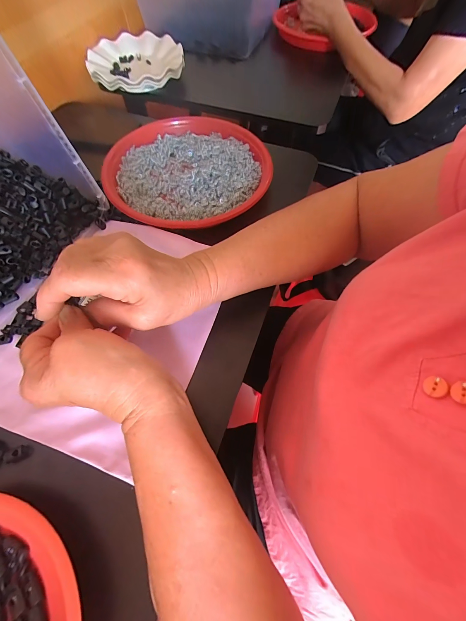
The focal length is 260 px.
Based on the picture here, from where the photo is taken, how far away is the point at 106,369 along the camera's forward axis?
0.578 feet

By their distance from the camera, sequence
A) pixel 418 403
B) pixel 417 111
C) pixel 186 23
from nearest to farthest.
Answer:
pixel 418 403 < pixel 417 111 < pixel 186 23

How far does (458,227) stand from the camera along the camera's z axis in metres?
0.177

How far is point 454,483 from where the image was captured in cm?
12.3

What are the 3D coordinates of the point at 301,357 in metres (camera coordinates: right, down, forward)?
(0.081, 0.055, 0.312)

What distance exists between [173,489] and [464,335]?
0.646 feet

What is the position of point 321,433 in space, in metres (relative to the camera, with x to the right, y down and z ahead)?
(0.065, 0.090, 0.194)

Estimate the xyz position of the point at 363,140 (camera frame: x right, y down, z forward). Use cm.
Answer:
(35.0, -45.8, 71.2)

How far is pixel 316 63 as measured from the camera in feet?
2.015

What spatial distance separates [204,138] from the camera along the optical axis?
427 millimetres

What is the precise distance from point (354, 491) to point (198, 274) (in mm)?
189

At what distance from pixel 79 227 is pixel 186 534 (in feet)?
1.138

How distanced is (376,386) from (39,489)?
295 millimetres

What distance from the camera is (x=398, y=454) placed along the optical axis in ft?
0.481

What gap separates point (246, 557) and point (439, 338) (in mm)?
181

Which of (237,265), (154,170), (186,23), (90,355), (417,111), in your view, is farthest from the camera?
(186,23)

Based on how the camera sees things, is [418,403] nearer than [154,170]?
Yes

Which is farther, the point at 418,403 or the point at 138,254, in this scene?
the point at 138,254

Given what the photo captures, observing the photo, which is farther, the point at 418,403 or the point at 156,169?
the point at 156,169

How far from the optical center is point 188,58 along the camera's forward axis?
0.628 metres

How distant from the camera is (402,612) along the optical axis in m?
0.119

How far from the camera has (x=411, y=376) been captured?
0.165 metres

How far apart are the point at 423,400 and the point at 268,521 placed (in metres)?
0.289
